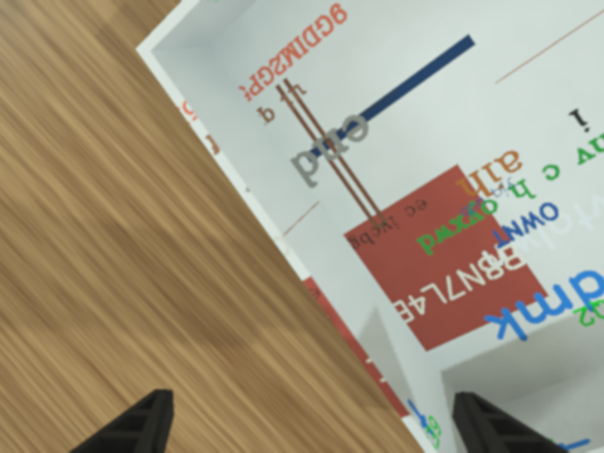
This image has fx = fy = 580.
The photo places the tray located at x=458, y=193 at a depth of seventeen centimetres.
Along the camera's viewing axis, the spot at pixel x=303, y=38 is seventeen centimetres out.
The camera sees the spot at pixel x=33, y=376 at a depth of twenty-six centimetres.
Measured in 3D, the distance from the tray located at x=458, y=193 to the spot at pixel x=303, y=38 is six centimetres.
